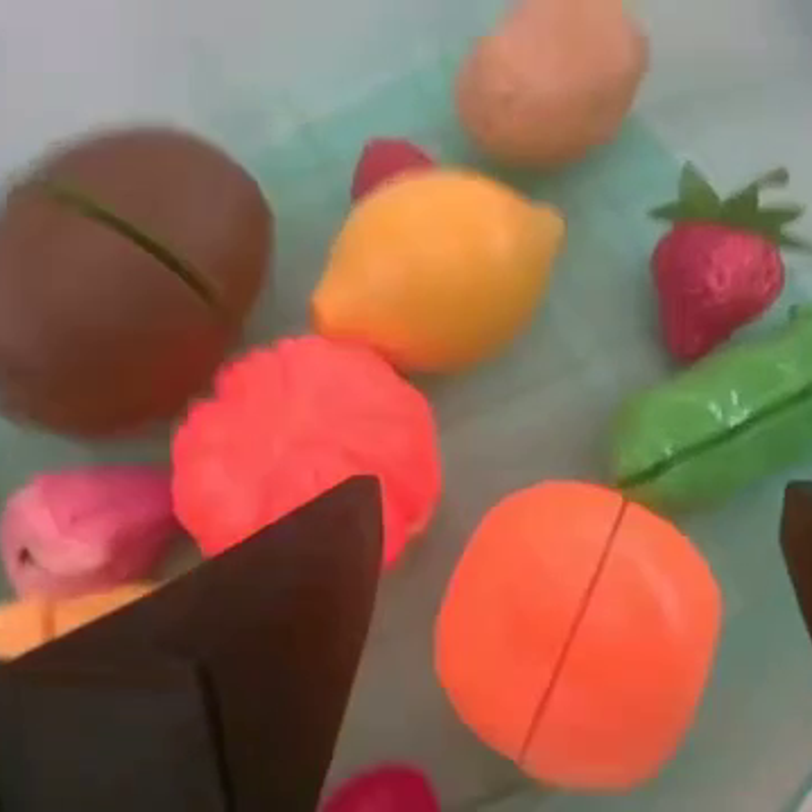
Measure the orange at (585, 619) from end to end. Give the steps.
Actual size ≈ 4.7 cm
Edges: (516, 760), (642, 507)
Size in the image = √((642 − 516)² + (760 − 507)²) = 283 px
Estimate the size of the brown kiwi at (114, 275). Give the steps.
Actual size ≈ 6.4 cm
Edges: (10, 415), (211, 147)
Size in the image = √((211 − 10)² + (415 − 147)²) = 335 px
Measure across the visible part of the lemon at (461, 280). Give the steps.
Actual size ≈ 4.5 cm
Edges: (342, 229), (534, 311)
Size in the image = √((534 − 342)² + (311 − 229)²) = 209 px
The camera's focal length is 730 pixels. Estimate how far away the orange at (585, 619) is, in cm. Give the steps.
Distance from the camera = focal length × actual size ÷ size in the image = 730 × 4.7 ÷ 283 = 12.1 cm
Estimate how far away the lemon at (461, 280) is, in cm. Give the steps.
Distance from the camera = focal length × actual size ÷ size in the image = 730 × 4.5 ÷ 209 = 15.7 cm
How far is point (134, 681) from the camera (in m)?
0.051
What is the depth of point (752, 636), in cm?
17.2
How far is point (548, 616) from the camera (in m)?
0.117
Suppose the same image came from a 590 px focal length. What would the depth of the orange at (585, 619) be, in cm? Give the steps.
Distance from the camera = focal length × actual size ÷ size in the image = 590 × 4.7 ÷ 283 = 9.8 cm
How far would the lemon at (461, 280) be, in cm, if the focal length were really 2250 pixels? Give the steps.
Distance from the camera = focal length × actual size ÷ size in the image = 2250 × 4.5 ÷ 209 = 48.4 cm
